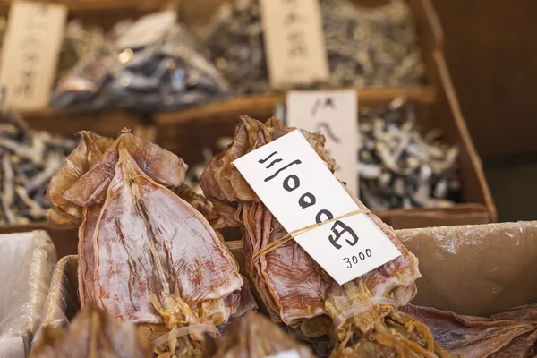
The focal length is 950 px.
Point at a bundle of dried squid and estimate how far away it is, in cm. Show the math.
Pixel: (146, 242)
Edges: (80, 142), (201, 348)
Apparent size = √((201 - 80)² + (348 - 142)²) = 239 px
Physical size ≈ 22.0 cm
Depth = focal length × physical size / apparent size = 950 × 22.0 / 239 = 87.4 cm
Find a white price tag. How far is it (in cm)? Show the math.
Pixel: (313, 204)
Edges: (259, 149), (372, 268)
Apparent size = √((372 - 259)² + (268 - 149)²) = 164 px
Physical size ≈ 15.3 cm
Depth = focal length × physical size / apparent size = 950 × 15.3 / 164 = 88.6 cm
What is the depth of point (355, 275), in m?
0.855
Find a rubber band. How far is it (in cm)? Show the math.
Pixel: (296, 234)
Edges: (250, 262), (366, 208)
Apparent size = √((366 - 250)² + (262 - 208)²) = 128 px
Physical size ≈ 11.8 cm
Depth = focal length × physical size / apparent size = 950 × 11.8 / 128 = 87.6 cm
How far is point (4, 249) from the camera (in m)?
0.975
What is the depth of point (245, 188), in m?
0.882
